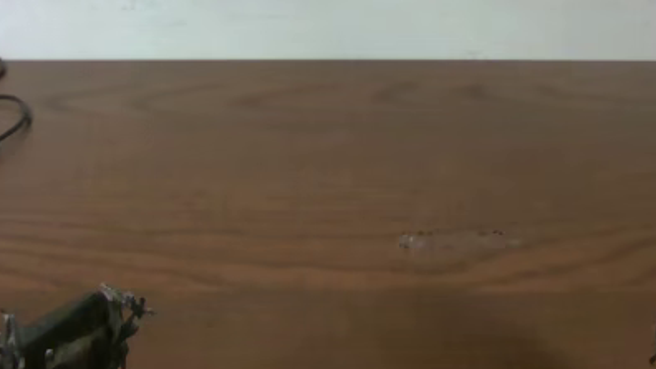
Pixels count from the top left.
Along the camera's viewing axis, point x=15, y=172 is 45.4cm out.
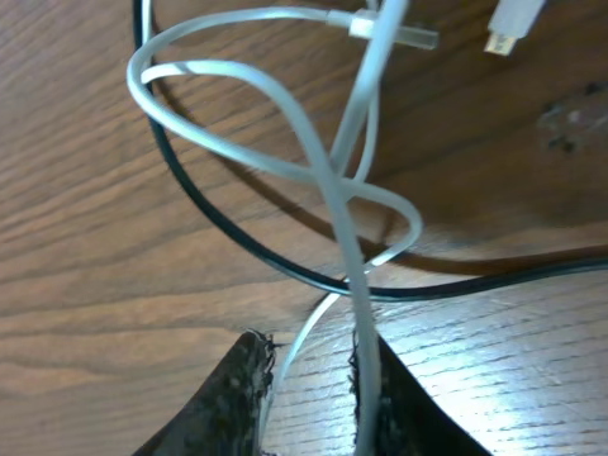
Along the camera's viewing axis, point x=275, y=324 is 16.1cm out.
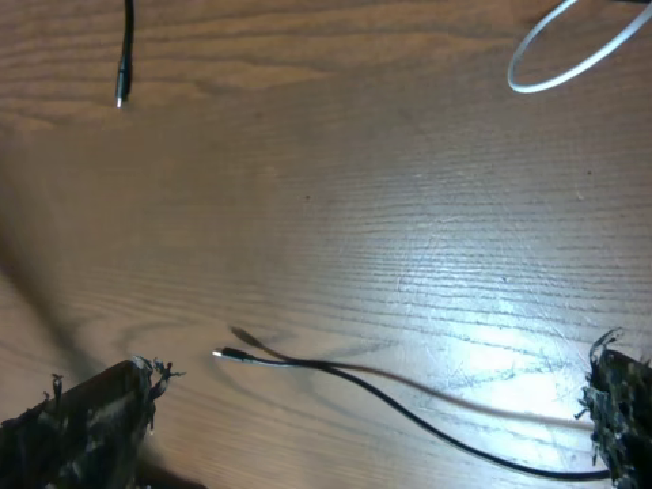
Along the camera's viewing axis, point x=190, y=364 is 41.1cm out.
